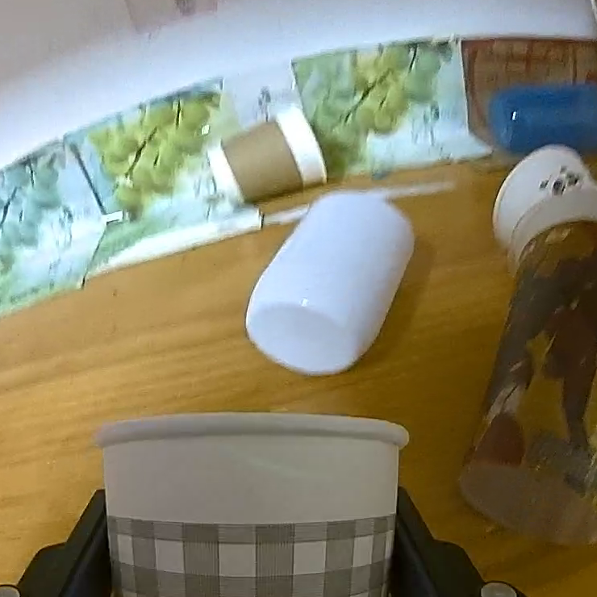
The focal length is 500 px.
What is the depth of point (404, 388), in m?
0.22
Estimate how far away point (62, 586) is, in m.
0.08
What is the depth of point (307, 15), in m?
0.34
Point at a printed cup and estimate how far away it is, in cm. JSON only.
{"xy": [251, 529], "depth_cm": 7.5}
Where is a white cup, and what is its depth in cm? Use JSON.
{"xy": [318, 306], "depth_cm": 20.9}
